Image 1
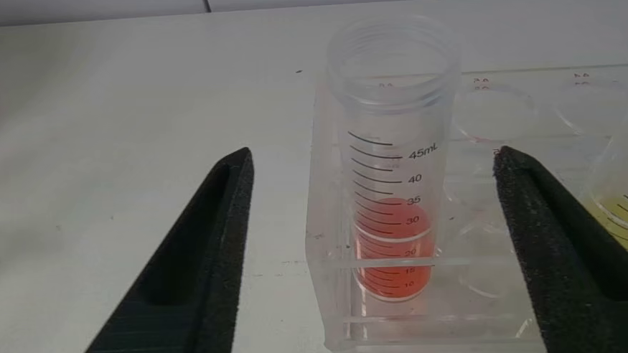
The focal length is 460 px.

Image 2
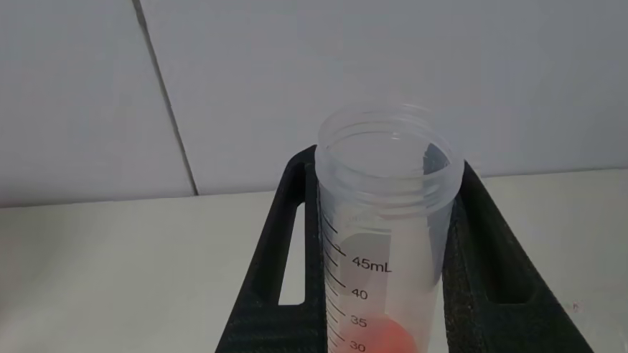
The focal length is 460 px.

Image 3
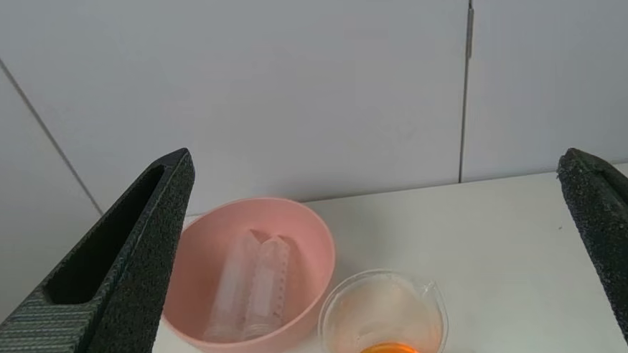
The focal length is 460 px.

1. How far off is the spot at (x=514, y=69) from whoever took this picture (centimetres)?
Roughly 42.2 cm from the viewpoint.
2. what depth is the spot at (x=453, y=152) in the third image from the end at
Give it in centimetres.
Estimated at 24.6 cm.
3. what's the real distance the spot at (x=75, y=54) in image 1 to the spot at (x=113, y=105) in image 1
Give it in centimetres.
Close to 7.4 cm.
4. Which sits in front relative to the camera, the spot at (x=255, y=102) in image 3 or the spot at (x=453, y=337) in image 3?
The spot at (x=453, y=337) in image 3 is closest.
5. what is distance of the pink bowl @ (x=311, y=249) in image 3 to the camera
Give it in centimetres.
Looks like 42.8 cm.
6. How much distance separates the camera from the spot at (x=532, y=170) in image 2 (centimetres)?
I'd estimate 40.5 cm.
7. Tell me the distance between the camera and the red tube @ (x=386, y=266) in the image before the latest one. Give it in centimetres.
Depth: 10.4 cm.
